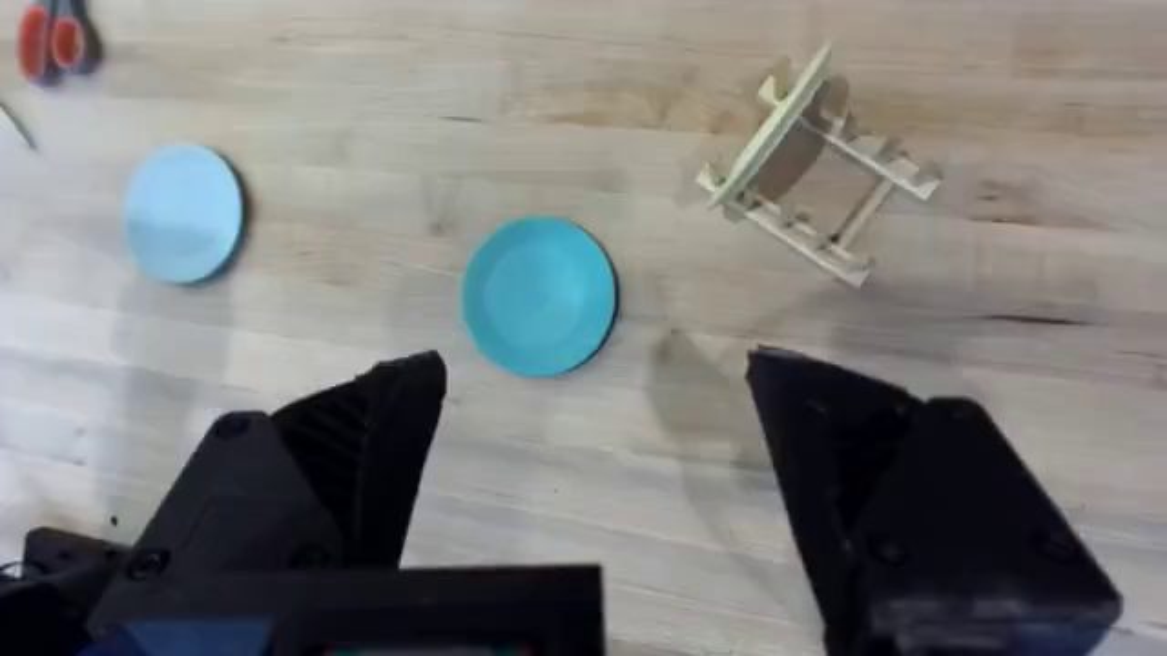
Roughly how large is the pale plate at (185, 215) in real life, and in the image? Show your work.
Physical span ≈ 11.5 cm
Edge pixels: (185, 146), (185, 285)
Span in the image = 285 - 146 = 139 px
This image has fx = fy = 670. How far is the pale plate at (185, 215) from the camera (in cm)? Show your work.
Depth = focal length × physical span / span in the image = 670 × 11.5 / 139 = 55.4 cm
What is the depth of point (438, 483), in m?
0.502
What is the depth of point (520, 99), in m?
0.490
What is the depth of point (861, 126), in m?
0.435
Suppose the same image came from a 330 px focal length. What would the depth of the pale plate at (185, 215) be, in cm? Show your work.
Depth = focal length × physical span / span in the image = 330 × 11.5 / 139 = 27.3 cm
